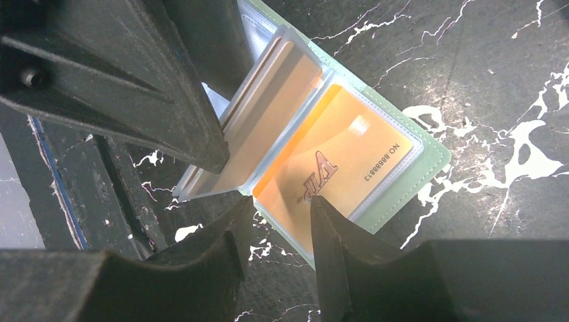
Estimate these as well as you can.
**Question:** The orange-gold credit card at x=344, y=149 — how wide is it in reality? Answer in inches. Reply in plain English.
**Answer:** Width-wise, the orange-gold credit card at x=344, y=149 comes in at 2.1in.

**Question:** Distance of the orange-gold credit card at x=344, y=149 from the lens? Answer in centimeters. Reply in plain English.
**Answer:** The orange-gold credit card at x=344, y=149 lies at roughly 15.9cm from the camera.

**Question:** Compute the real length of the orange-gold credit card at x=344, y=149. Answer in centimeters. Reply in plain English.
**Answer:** Tip to tip, the orange-gold credit card at x=344, y=149 measures about 8.6cm.

